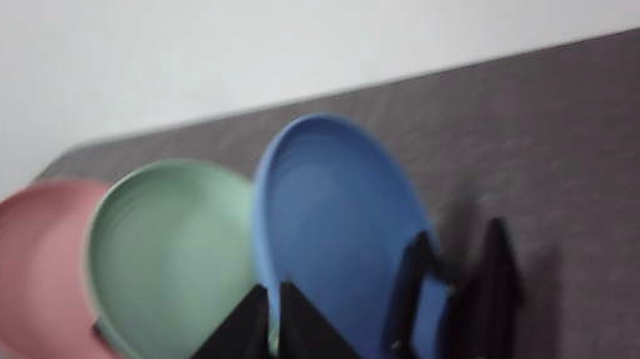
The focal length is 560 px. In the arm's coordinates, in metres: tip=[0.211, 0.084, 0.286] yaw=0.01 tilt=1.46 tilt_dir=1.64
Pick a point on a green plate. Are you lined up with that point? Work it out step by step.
Green plate: pixel (168, 244)
Going straight down, the gripper lands: below the image
Error right in the image ≈ -0.162 m
Error up in the image ≈ 0.292 m
Image right, in the arm's axes = (cos(yaw), sin(yaw)) = (cos(0.01), sin(0.01)) = (1.000, 0.010)
Image up, in the arm's axes = (-sin(yaw), cos(yaw)) = (-0.010, 1.000)
Move = error right × image right + error up × image up = -0.162 × (1.000, 0.010) + 0.292 × (-0.010, 1.000) = (-0.165, 0.290) m
Goal = tip + move = (0.211, 0.084) + (-0.165, 0.290) = (0.046, 0.374) m
Length of the move = √((-0.165)² + 0.290²) = 0.334 m
Lined up (within 0.02 m)? 0.334 ≥ 0.02, so no
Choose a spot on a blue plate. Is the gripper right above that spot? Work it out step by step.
Blue plate: pixel (339, 214)
Going straight down, the gripper lands: below the image
Error right in the image ≈ -0.007 m
Error up in the image ≈ 0.207 m
Image right, in the arm's axes = (cos(yaw), sin(yaw)) = (cos(0.01), sin(0.01)) = (1.000, 0.010)
Image up, in the arm's axes = (-sin(yaw), cos(yaw)) = (-0.010, 1.000)
Move = error right × image right + error up × image up = -0.007 × (1.000, 0.010) + 0.207 × (-0.010, 1.000) = (-0.009, 0.207) m
Goal = tip + move = (0.211, 0.084) + (-0.009, 0.207) = (0.202, 0.291) m
Length of the move = √((-0.009)² + 0.207²) = 0.207 m
Lined up (within 0.02 m)? 0.207 ≥ 0.02, so no
